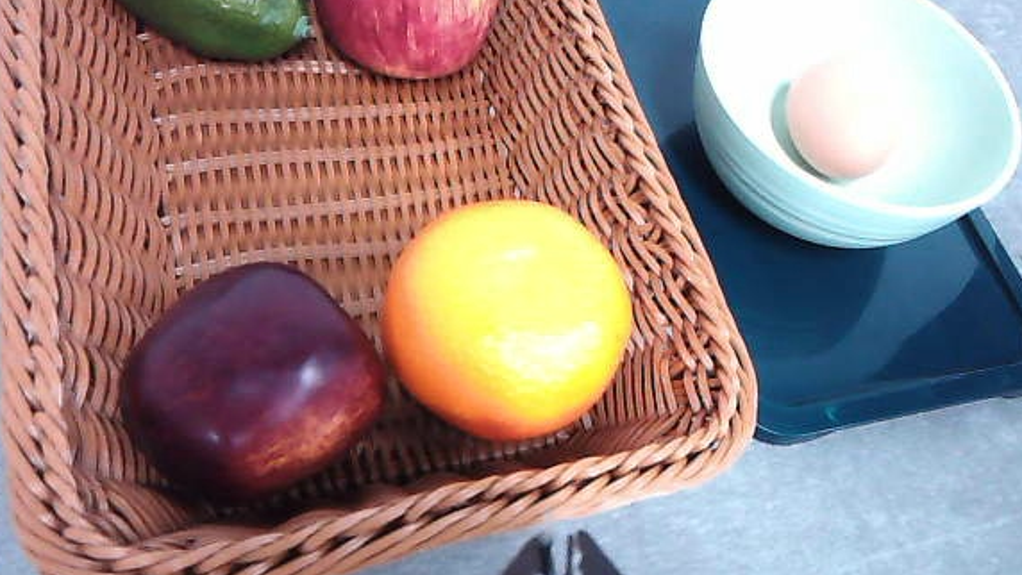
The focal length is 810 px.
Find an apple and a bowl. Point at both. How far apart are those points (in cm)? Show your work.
Apple: at (252, 383), depth ≈ 20.5 cm
Bowl: at (788, 15), depth ≈ 37.4 cm
Gap across the image ≈ 24.4 cm
Depth gap = 37.4 - 20.5 = 16.9 cm
Distance = √(gap across the image² + depth gap²) = √(24.4² + 16.9²) = 29.7 cm
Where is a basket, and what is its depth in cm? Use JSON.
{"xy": [161, 168], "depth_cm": 29.2}
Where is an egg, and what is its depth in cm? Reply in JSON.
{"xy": [844, 118], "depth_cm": 35.9}
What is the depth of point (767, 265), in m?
0.353
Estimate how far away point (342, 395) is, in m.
0.218
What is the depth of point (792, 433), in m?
0.309
